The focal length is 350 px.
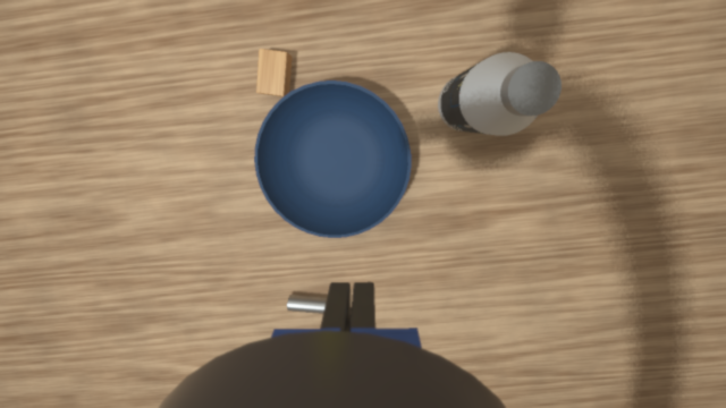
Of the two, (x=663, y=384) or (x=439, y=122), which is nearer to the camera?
(x=439, y=122)

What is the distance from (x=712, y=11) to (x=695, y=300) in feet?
0.983

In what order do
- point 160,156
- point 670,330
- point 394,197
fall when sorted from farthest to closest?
point 670,330 > point 160,156 > point 394,197

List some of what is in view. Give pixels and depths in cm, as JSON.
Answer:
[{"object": "bowl", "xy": [332, 159], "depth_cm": 36.6}, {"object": "block", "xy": [273, 73], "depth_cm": 33.1}, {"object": "bottle", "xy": [499, 95], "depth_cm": 21.8}, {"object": "battery", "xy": [306, 304], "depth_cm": 39.2}]

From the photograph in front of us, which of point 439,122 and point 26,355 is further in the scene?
point 26,355

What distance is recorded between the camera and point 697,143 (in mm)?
353

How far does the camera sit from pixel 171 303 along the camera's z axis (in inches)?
16.42

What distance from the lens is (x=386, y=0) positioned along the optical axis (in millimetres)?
334

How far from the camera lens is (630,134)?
1.161 ft

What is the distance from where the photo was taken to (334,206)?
0.373 m

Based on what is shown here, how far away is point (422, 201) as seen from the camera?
377mm

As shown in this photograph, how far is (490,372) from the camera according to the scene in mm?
423

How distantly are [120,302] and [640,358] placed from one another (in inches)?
24.43

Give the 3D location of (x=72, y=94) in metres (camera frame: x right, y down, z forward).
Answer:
(-0.304, -0.114, 0.365)

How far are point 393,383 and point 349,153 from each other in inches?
12.93

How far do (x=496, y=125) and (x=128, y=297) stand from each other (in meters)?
0.444

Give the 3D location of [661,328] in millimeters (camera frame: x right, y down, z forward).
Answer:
(343, 143, 402)

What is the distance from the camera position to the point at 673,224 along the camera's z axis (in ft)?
1.225
